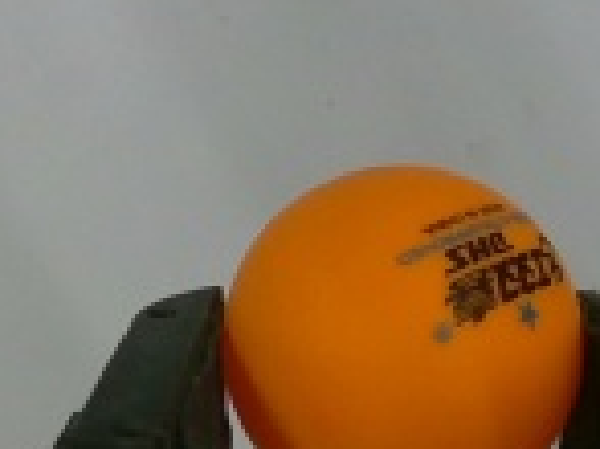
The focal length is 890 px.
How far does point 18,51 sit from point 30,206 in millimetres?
41

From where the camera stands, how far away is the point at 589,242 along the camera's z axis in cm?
25.4

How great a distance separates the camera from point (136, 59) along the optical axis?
0.803 ft

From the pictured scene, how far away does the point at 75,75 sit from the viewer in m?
0.242

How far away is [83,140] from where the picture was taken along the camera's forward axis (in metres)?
0.240

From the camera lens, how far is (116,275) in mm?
237

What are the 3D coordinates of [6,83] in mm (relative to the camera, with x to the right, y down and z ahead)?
(-77, -36, 240)

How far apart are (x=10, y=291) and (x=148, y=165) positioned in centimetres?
4.9

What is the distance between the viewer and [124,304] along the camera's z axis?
0.774ft

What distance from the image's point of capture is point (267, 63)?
249mm

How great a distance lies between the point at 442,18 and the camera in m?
0.257

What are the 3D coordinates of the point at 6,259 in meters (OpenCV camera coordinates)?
(-0.076, 0.009, 0.234)

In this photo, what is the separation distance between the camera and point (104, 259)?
0.777 ft

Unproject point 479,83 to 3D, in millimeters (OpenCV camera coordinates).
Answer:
(51, -40, 256)
